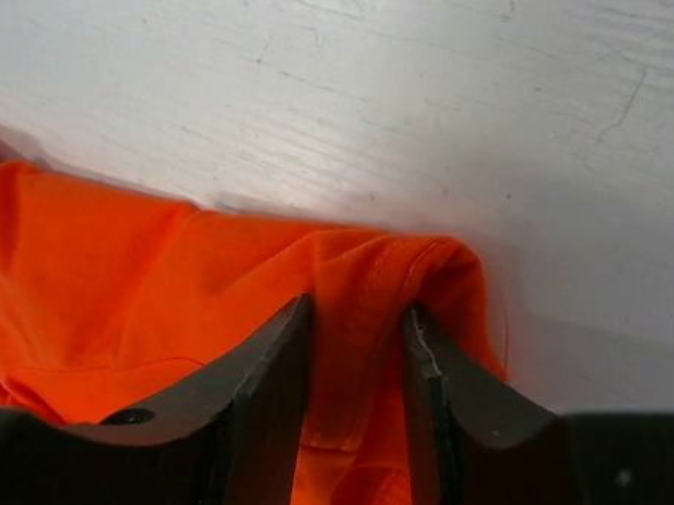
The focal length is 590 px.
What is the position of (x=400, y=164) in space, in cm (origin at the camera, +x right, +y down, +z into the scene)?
(1.6, -2.3, 15.0)

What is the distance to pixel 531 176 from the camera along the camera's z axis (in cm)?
13.0

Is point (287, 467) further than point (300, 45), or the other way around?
point (300, 45)

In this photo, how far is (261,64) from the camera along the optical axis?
16.8 cm

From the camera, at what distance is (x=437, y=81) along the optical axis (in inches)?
5.39

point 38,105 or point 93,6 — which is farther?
point 38,105

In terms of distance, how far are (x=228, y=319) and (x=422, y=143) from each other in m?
0.073

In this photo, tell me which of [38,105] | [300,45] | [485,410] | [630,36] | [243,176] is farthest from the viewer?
[38,105]

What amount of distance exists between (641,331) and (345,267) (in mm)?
69

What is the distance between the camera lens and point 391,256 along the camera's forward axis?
5.30 inches

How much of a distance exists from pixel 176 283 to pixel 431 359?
10.3 cm

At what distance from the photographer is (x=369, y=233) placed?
153mm

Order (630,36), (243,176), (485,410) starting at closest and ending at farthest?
(485,410) < (630,36) < (243,176)

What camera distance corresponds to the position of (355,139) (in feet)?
0.510

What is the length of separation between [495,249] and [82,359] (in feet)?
0.570

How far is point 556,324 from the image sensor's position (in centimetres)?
13.6

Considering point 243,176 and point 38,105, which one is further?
point 38,105

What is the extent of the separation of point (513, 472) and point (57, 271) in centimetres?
21.7

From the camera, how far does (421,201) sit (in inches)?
5.86

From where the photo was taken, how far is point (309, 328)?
0.473 feet

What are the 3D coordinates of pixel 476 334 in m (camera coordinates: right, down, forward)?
(0.035, 0.020, 0.143)

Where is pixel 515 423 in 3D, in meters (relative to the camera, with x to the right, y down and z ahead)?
(0.023, 0.022, 0.072)
